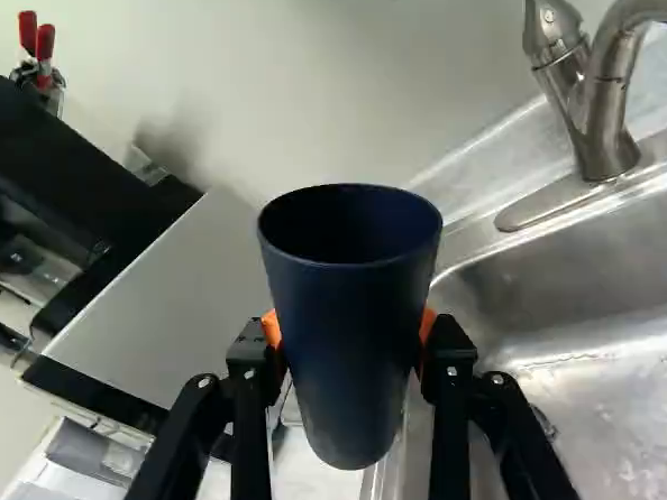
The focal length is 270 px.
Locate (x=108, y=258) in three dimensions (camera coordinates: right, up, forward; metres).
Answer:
(-0.305, -0.012, 0.378)

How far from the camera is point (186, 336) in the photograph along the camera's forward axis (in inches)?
14.77

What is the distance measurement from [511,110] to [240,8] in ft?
1.316

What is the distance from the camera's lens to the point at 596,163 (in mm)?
268

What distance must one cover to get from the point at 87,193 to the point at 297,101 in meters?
0.334

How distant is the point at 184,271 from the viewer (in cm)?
40.8

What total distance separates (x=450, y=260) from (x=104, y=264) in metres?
0.485

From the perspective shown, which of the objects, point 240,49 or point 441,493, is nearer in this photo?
point 441,493

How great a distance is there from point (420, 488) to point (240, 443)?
0.914 ft

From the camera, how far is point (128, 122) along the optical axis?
566 millimetres

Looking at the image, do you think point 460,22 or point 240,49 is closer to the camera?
point 460,22

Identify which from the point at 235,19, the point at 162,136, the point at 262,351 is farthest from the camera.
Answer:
the point at 162,136

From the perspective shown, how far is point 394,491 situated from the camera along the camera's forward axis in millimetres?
252

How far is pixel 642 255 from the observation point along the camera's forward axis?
0.281 meters

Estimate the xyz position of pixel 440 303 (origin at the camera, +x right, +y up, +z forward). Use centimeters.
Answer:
(16.2, -8.1, 39.7)

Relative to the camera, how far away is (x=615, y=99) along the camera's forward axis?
0.205 m

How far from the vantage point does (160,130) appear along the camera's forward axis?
1.832ft

